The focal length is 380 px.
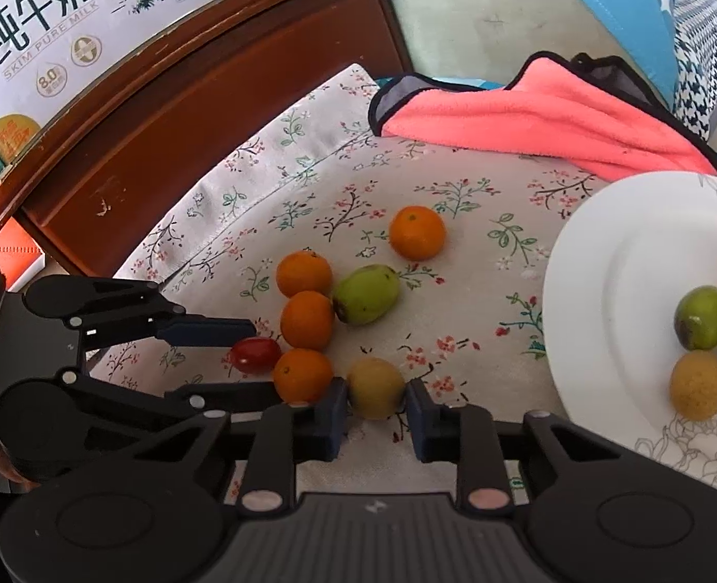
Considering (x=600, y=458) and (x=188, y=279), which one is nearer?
(x=600, y=458)

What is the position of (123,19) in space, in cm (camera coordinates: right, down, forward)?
(-22.3, -25.5, 24.3)

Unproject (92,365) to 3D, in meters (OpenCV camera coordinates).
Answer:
(-0.251, 0.068, 0.296)

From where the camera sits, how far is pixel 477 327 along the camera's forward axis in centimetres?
18.4

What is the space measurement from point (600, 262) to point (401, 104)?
0.198 meters

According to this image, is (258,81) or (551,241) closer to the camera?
(551,241)

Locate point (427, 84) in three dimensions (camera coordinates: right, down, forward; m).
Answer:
(0.061, -0.187, 0.309)

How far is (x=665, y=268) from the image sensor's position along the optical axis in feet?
0.504

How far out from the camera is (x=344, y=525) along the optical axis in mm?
51

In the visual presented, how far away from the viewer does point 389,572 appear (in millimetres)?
41

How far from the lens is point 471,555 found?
0.043 m

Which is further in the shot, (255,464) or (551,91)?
(551,91)

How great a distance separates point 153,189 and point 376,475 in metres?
0.318

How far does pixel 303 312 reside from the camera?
0.195 meters

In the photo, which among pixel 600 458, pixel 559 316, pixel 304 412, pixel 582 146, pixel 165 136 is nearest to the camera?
pixel 600 458

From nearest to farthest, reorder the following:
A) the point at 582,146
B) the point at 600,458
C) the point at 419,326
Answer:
the point at 600,458 < the point at 419,326 < the point at 582,146

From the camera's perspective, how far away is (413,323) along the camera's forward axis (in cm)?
19.9

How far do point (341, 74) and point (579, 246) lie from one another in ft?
1.027

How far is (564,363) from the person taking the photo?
143 mm

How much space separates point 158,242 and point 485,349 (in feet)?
0.954

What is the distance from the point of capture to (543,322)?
0.156 meters

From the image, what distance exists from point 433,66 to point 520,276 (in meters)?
0.342

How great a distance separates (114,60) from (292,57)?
7.08 inches
